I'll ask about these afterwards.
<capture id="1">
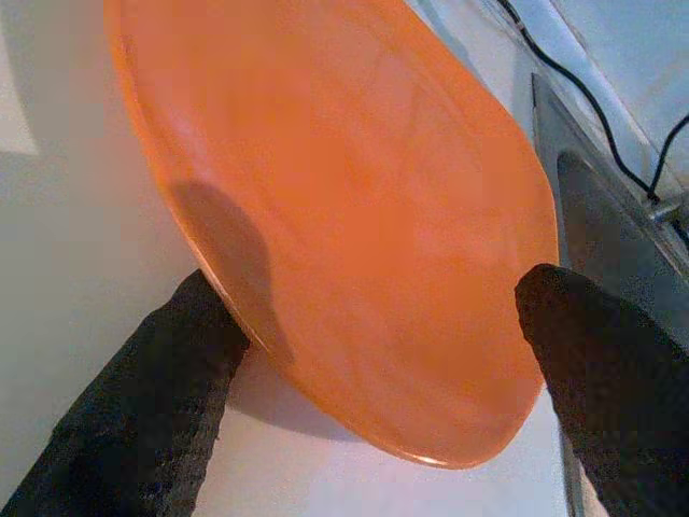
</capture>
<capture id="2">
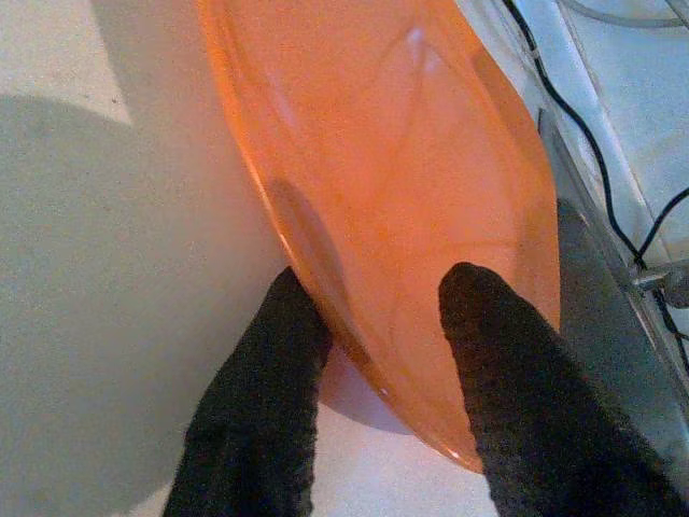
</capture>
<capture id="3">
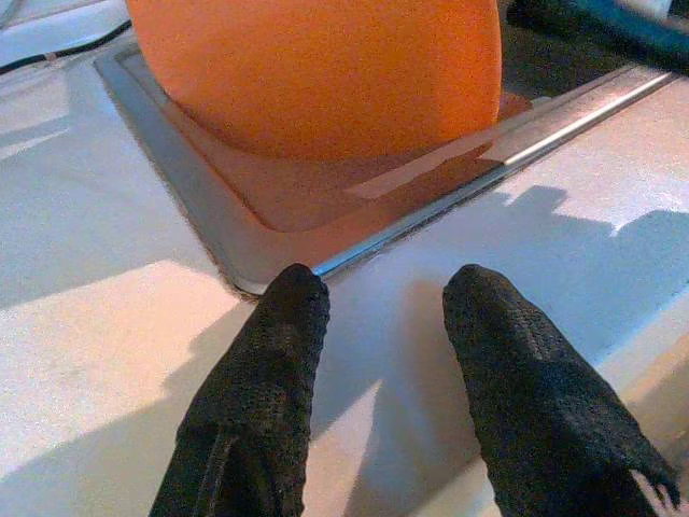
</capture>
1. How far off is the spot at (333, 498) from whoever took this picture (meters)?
0.095 m
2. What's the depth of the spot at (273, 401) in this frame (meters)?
0.064 m
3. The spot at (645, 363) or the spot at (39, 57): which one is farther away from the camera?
the spot at (39, 57)
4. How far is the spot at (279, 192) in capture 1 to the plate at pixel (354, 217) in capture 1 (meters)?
0.030 m
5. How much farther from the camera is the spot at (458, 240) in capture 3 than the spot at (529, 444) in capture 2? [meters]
0.079 m
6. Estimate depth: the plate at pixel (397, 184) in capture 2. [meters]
0.157 m
